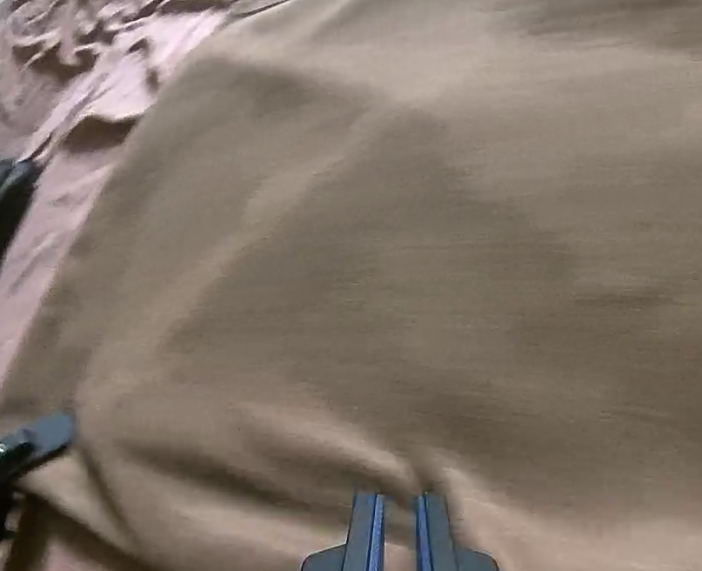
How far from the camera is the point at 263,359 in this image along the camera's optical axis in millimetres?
213

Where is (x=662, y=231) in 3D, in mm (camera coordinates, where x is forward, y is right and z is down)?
(147, 91, -19)

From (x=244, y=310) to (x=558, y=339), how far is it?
0.128 meters

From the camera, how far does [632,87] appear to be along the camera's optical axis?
174 millimetres

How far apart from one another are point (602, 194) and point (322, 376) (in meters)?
0.113

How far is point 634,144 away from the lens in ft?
0.536

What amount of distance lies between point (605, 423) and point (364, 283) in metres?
0.099

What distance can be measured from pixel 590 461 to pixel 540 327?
4.2cm

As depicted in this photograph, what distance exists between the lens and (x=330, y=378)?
192 millimetres

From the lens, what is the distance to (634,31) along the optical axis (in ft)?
0.604

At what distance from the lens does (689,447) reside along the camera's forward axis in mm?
121

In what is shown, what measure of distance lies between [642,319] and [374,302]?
3.62 inches

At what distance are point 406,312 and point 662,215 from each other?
89 mm

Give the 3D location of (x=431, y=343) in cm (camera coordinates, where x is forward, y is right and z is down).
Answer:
(17.6, 2.5, 1.8)

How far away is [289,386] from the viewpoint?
0.200m

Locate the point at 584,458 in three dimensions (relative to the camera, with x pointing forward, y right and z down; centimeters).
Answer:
(13.4, 6.2, 4.5)

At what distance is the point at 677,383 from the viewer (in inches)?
5.09

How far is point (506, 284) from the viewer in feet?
0.557
